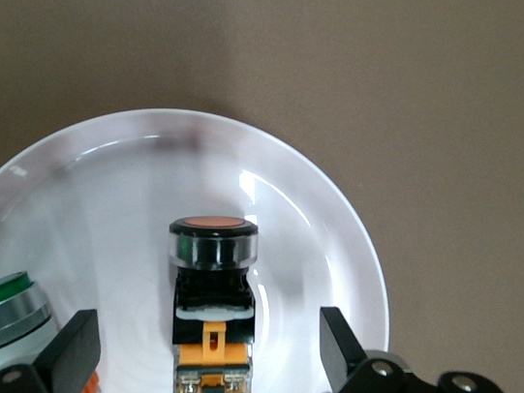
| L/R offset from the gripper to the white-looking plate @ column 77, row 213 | Left: 0.052 metres |
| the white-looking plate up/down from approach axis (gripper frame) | Up: 0.047 metres |
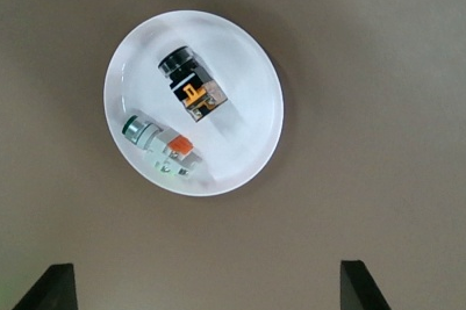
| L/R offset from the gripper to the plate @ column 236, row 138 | Right: 0.012 metres |
